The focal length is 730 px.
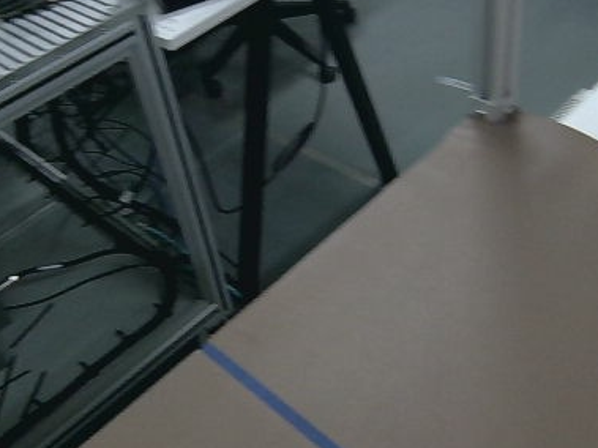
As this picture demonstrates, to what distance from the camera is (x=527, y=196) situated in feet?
2.15

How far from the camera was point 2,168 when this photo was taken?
78.65 inches

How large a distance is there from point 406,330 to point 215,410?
156 millimetres

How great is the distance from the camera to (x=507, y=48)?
67.8cm

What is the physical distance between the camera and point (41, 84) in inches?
40.46

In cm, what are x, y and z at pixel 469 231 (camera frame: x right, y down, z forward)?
(14.3, 0.6, 63.2)

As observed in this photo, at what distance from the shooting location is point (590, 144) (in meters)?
0.69

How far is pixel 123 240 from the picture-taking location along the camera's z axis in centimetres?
170.5

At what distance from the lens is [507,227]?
63.1cm

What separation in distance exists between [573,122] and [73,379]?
1.06 meters

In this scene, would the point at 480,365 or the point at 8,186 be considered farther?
the point at 8,186

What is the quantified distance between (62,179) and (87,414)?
0.73 meters

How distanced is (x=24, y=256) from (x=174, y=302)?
435mm

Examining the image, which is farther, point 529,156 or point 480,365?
point 529,156

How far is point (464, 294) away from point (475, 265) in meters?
0.03

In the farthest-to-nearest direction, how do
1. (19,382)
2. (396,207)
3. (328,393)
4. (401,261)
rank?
(19,382) > (396,207) > (401,261) > (328,393)

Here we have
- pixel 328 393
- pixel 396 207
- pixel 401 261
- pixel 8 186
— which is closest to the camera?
pixel 328 393

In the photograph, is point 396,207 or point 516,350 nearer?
point 516,350

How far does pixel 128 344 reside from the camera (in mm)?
1481

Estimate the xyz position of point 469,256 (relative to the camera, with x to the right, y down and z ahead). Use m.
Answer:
(0.139, 0.026, 0.612)

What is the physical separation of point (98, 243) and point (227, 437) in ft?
4.22

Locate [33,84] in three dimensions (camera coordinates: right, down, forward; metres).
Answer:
(-0.378, -0.200, 1.017)

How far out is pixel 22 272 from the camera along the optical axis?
1.63m
